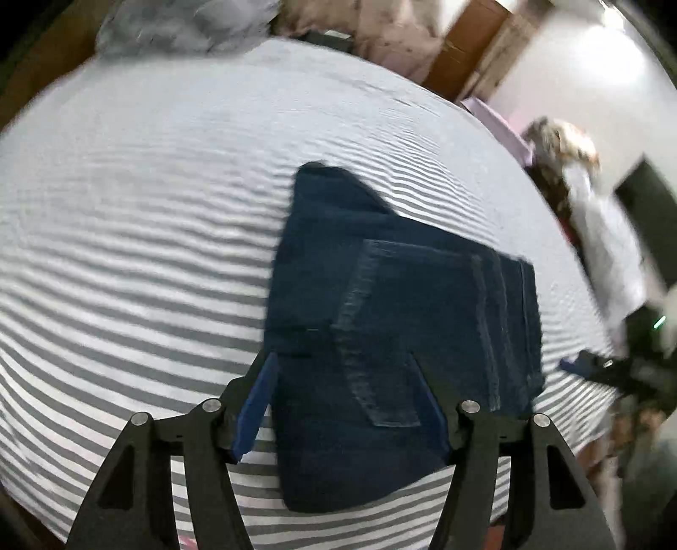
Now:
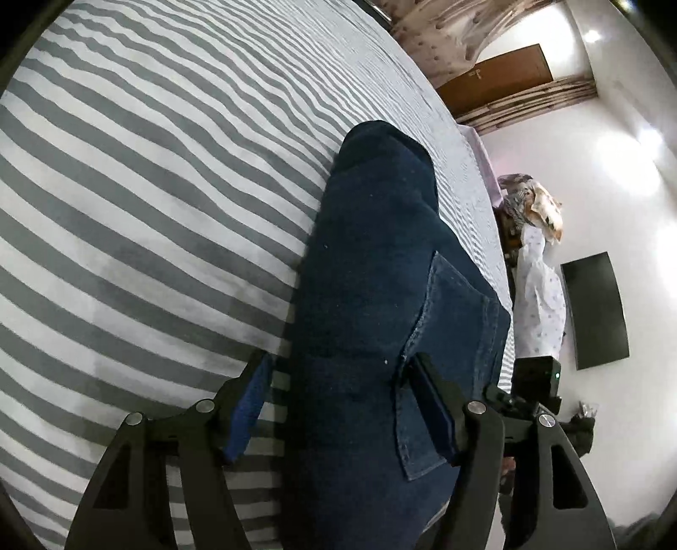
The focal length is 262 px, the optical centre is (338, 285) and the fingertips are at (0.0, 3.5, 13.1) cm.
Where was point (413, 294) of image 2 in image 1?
[331, 279]
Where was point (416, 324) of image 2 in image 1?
[346, 300]
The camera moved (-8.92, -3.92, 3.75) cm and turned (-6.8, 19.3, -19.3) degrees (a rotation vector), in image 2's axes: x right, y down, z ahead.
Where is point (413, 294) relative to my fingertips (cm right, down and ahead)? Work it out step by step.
Match in image 1: (331, 279)
Lens distortion: small
Corrected for the turn = (331, 279) rotated by (6.8, -19.3, 19.3) degrees = (248, 229)
Shift in x = 248 - 413 = -165 px
Pixels from centre = 248 - 338 = -90 px
Depth = (focal length * move right - pixels from centre * move ahead) / shift = (262 * (-8.92) - (-90) * 3.75) / (-165) = (-2337.04 - (-337.5)) / (-165) = -1999.54 / (-165) = 12.1 cm
Right of the camera = (x - centre x) * depth / focal length = (413 - 338) * 12.1 / 262 = 3.5 cm
Down from the camera = (y - centre y) * depth / focal length = (294 - 285) * 12.1 / 262 = 0.4 cm
Offset = (right, down, depth) - fingertips = (3.5, 0.4, 12.1) - (0.0, 3.5, 13.1) = (3.5, -3.1, -1.0) cm
Between the fingers? no
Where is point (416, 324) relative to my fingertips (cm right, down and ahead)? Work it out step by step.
Match in image 1: (346, 300)
Lens distortion: small
Corrected for the turn = (346, 300) rotated by (6.8, -19.3, 19.3) degrees = (256, 256)
Shift in x = 256 - 416 = -160 px
Pixels from centre = 256 - 338 = -82 px
Depth = (focal length * move right - pixels from centre * move ahead) / shift = (262 * (-8.92) - (-82) * 3.75) / (-160) = (-2337.04 - (-307.5)) / (-160) = -2029.54 / (-160) = 12.7 cm
Right of the camera ≈ 3.9 cm
Down from the camera ≈ 2.0 cm
Offset = (right, down, depth) - fingertips = (3.9, 2.0, 12.7) - (0.0, 3.5, 13.1) = (3.9, -1.5, -0.4) cm
Between the fingers? maybe
